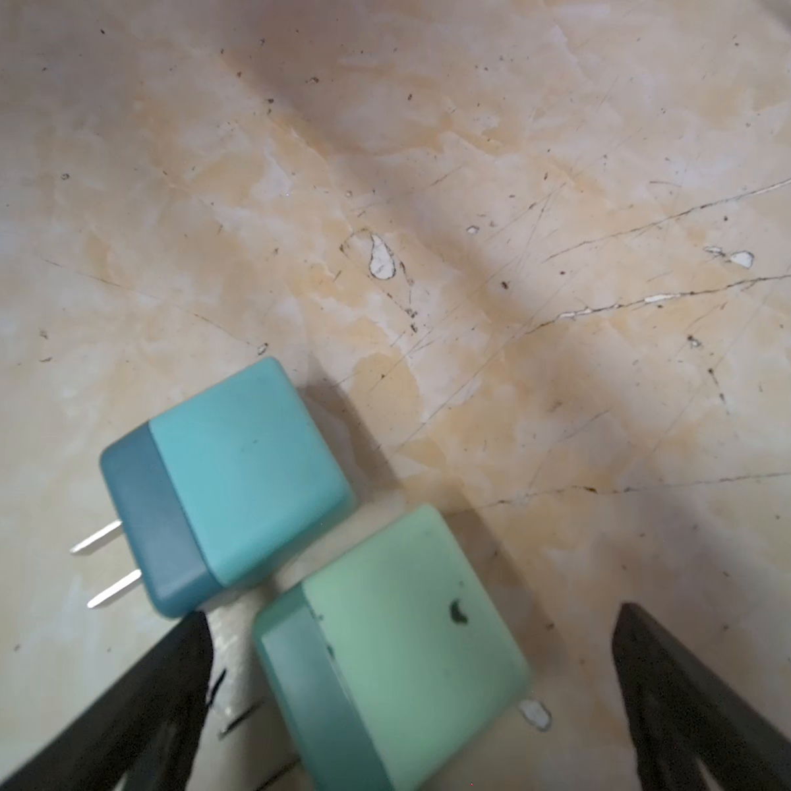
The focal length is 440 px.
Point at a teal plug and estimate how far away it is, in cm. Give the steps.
Location: (238, 472)
Endpoints: (151, 418), (240, 585)
Size in pixels = sqrt((240 - 151)**2 + (585 - 418)**2) = 189 px
Physical size ~ 4.1 cm
Depth = focal length * physical size / size in pixels = 440 * 4.1 / 189 = 9.5 cm
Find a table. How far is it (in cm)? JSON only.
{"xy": [451, 205], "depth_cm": 15.6}
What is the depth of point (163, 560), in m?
0.092
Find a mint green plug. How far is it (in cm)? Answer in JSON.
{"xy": [397, 658], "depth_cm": 8.6}
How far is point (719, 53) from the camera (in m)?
0.179
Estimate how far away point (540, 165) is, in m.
0.161
